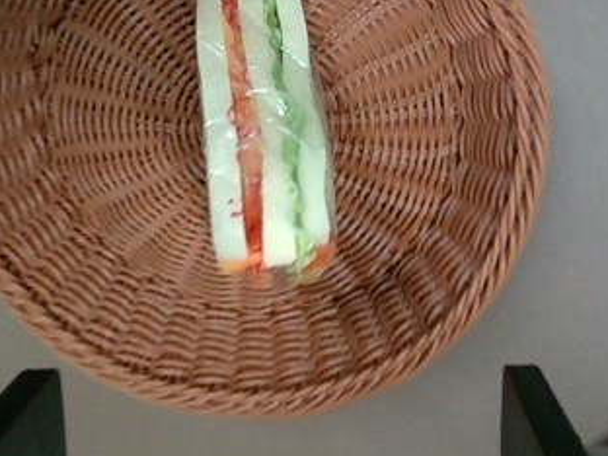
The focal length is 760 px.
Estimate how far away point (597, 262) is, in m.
0.417
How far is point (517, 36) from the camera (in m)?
0.338
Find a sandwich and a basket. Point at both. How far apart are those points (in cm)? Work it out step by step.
Sandwich: pixel (264, 129), depth ~ 30.9 cm
Basket: pixel (41, 41), depth ~ 38.1 cm
Gap in the image plane ~ 13.1 cm
Depth gap = 38.1 - 30.9 = 7.2 cm
Straight-line distance = sqrt(gap in the image plane**2 + depth gap**2) = sqrt(13.1**2 + 7.2**2) = 14.9 cm
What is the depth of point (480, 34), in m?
0.352
